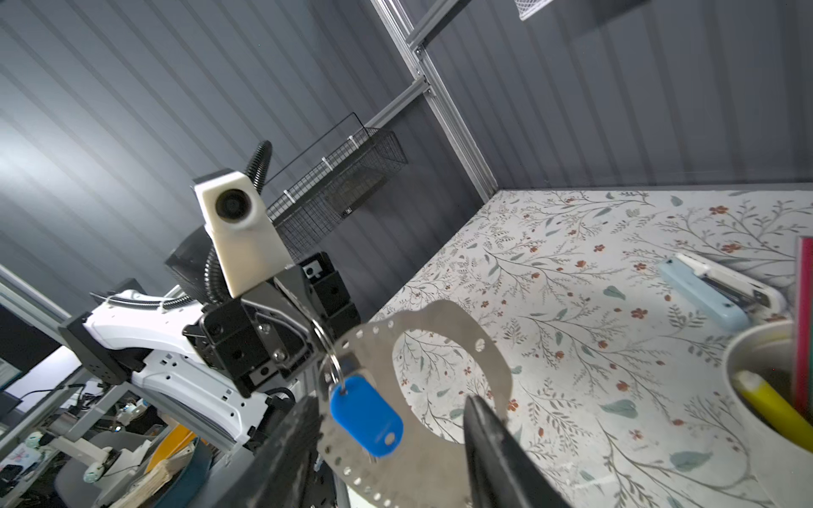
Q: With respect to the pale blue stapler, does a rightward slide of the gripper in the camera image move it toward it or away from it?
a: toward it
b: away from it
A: a: toward it
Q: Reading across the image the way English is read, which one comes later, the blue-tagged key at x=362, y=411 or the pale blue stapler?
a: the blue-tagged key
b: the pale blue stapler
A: b: the pale blue stapler
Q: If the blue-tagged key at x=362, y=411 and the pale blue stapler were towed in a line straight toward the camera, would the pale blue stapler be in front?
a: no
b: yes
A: a: no
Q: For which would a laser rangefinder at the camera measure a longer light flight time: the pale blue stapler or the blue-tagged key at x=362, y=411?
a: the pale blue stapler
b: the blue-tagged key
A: a: the pale blue stapler
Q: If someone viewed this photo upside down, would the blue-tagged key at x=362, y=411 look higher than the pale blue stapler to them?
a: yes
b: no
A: a: yes
